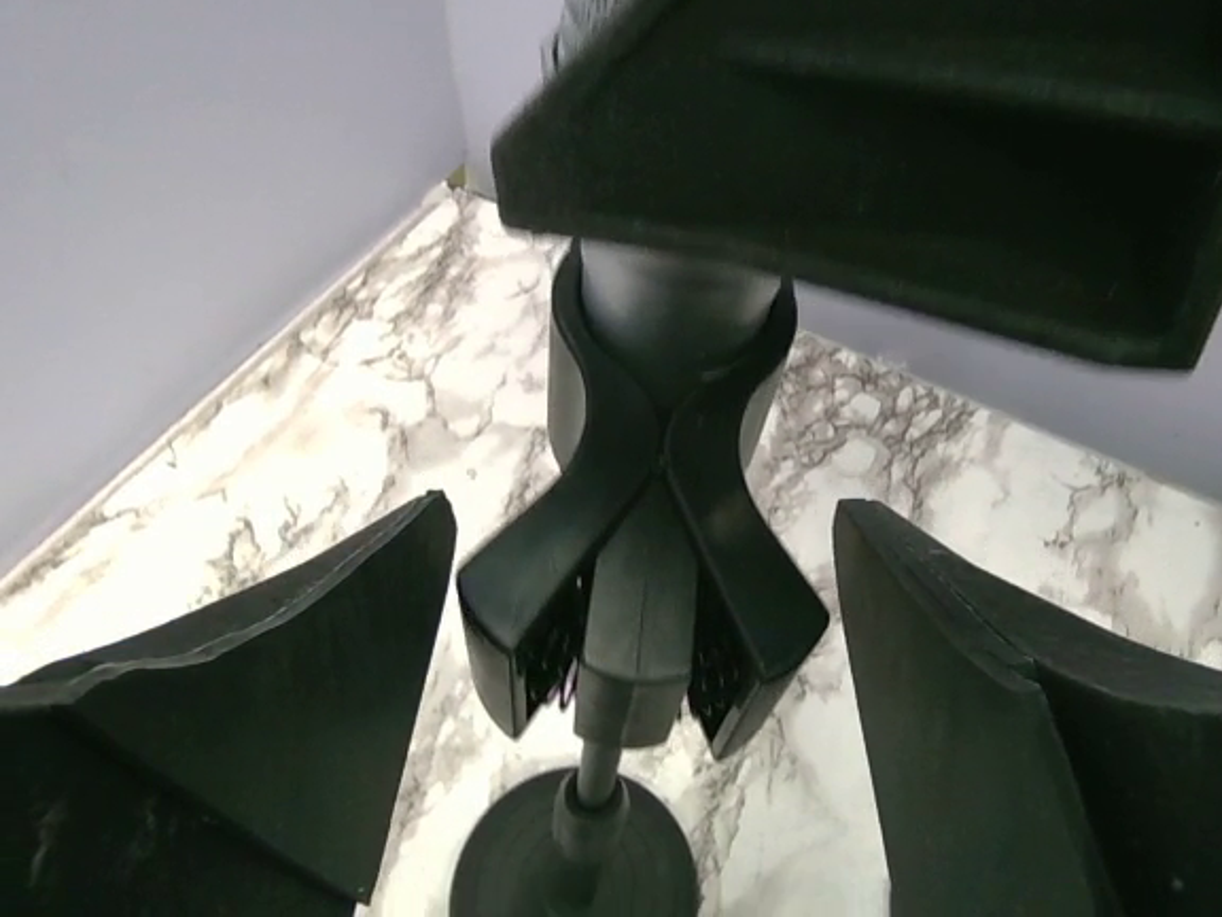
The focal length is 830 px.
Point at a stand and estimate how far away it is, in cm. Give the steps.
Position in the image: (639, 593)
Endpoints: (459, 579), (809, 586)
Size in the image = sqrt((809 - 459)^2 + (586 - 579)^2) = 350 px
Real size: about 5.0 cm
Depth = focal length * real size / size in the image = 830 * 5.0 / 350 = 11.9 cm
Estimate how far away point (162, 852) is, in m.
0.065
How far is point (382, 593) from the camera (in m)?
0.116
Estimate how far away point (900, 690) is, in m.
0.110
